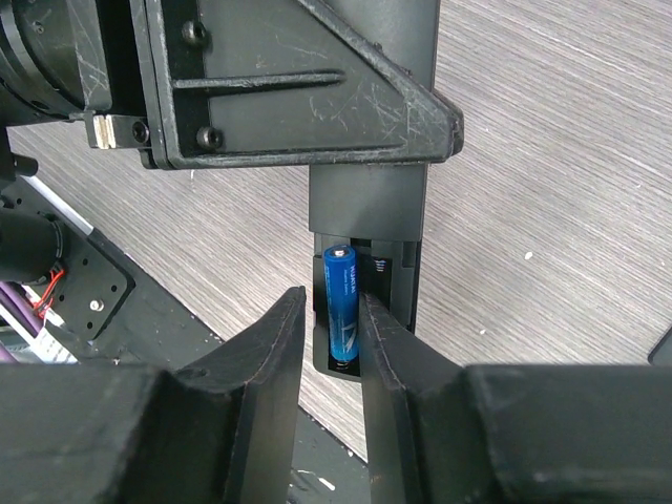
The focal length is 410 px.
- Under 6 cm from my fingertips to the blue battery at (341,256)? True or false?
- True.
